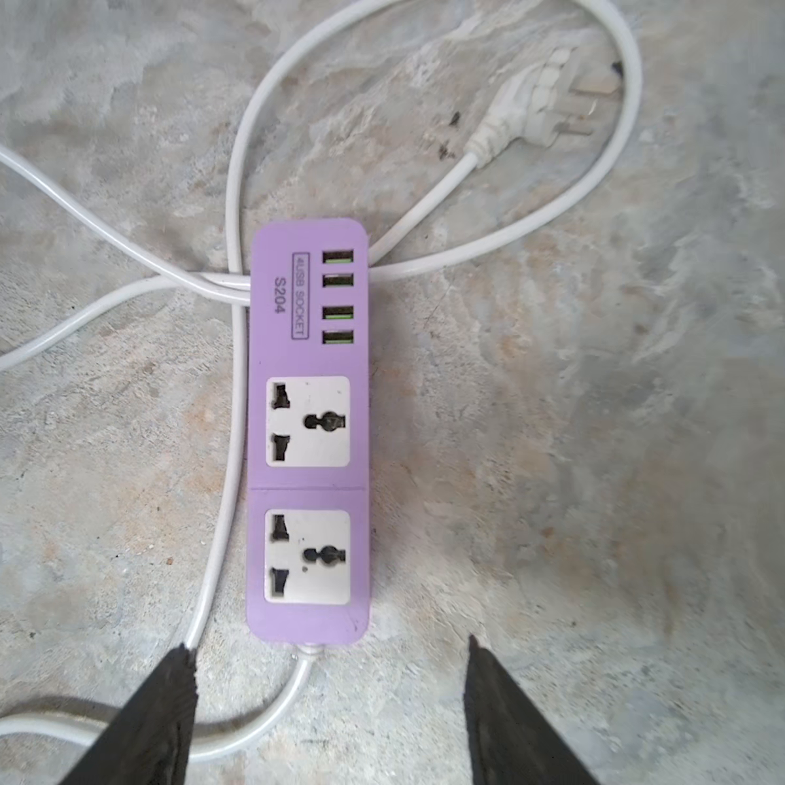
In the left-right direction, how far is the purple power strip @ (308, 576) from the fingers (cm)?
0.6 centimetres to the left

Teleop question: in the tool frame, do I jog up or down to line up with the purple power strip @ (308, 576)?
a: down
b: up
a

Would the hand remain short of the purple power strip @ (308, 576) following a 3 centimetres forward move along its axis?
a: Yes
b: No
a

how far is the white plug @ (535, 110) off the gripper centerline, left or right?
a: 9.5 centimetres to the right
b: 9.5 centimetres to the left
a

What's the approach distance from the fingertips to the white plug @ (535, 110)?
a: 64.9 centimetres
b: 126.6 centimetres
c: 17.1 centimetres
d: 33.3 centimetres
c

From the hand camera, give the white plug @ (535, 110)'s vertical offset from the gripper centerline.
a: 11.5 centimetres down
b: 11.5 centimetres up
b

